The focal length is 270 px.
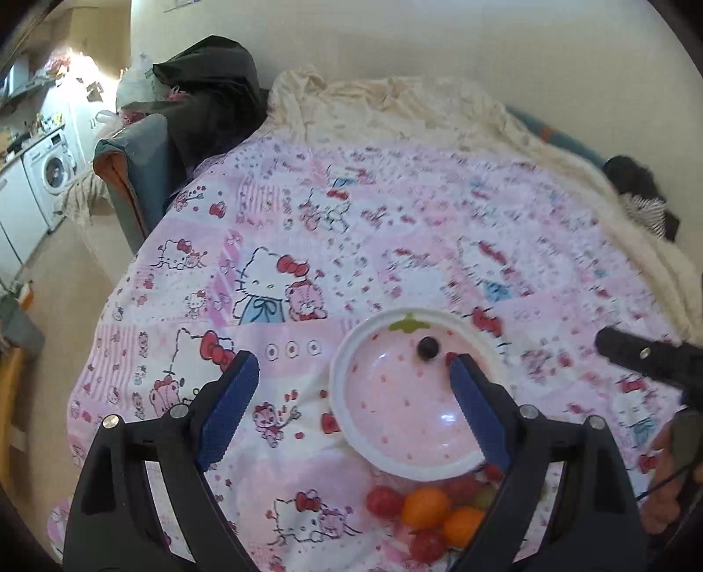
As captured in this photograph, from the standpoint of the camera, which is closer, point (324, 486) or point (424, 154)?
point (324, 486)

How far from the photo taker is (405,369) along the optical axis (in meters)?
0.291

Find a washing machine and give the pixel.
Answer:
(52, 169)

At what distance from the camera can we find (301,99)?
1031mm

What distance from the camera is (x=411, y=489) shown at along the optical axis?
191 millimetres

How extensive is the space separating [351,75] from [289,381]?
4.992 feet

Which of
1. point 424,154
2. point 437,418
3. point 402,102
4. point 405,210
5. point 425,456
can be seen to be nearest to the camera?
point 425,456

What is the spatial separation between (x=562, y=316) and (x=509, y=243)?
17.6 centimetres

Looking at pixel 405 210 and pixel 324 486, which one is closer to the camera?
pixel 324 486

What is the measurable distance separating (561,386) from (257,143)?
760mm

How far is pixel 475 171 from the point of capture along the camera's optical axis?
0.693 metres

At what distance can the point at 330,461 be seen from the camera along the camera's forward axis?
200mm

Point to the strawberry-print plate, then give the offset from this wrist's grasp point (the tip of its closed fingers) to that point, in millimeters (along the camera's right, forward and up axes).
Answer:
(351, 422), offset (-1, 96, -94)

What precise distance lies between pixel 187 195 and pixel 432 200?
0.455 meters

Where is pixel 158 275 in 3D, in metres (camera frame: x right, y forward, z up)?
(-0.250, 0.281, 0.009)

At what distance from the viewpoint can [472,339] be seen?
304mm

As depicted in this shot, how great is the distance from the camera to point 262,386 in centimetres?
25.1

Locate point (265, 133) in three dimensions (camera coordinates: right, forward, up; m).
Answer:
(-0.301, 0.789, 0.506)

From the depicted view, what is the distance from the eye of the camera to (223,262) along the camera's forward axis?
1.074 ft
